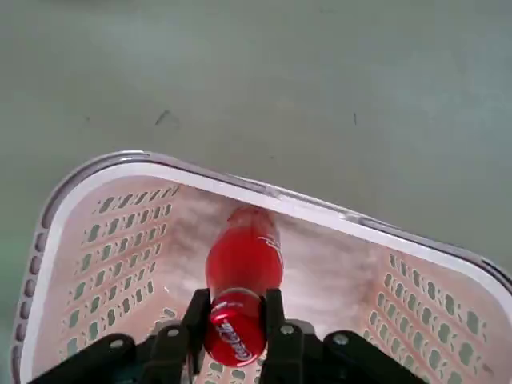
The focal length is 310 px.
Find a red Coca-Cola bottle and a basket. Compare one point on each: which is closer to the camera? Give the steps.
Red Coca-Cola bottle: pixel (244, 263), depth ≈ 17.5 cm
Basket: pixel (129, 228), depth ≈ 26.2 cm
Compare the depths: 17.5 < 26.2
Closer: red Coca-Cola bottle
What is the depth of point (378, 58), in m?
0.307
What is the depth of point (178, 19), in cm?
31.8
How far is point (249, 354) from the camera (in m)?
0.131
